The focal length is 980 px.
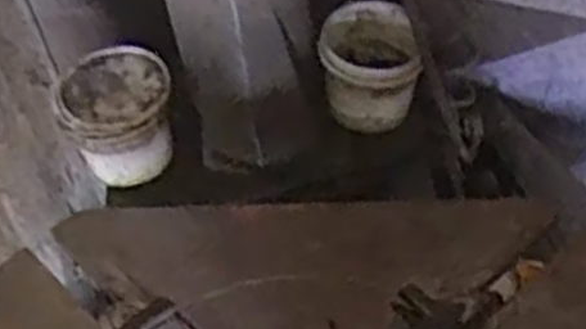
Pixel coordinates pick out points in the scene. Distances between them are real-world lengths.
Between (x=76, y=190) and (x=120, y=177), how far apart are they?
1.374 ft

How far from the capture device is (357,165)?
1.236 m

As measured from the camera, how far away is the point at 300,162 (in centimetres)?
119.9

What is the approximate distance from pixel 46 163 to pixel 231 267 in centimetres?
65.3

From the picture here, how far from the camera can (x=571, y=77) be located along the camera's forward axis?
159.3 centimetres

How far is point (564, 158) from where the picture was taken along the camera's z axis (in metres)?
1.698

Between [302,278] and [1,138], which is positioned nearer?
[302,278]

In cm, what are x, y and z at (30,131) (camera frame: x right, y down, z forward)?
(-37.5, -4.7, 143.3)

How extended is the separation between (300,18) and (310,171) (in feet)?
0.617

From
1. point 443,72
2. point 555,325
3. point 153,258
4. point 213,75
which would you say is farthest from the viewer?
point 443,72

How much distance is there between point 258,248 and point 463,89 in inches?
19.15

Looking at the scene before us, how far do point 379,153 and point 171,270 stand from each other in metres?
0.407

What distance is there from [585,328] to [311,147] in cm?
47.0

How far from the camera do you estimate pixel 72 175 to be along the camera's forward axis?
1607mm

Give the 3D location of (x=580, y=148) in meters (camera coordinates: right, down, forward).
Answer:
(0.507, -0.029, 1.703)

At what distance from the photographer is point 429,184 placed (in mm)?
1262

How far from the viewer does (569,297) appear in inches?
33.90

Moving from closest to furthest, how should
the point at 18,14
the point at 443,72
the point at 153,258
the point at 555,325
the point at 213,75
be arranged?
the point at 555,325, the point at 153,258, the point at 213,75, the point at 443,72, the point at 18,14

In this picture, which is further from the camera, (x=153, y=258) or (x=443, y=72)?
(x=443, y=72)

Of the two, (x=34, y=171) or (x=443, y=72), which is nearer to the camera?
(x=443, y=72)

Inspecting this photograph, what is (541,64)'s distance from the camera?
5.133 ft

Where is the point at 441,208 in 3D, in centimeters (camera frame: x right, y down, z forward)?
(14.3, 4.3, 93.6)

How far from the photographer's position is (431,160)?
4.125 feet
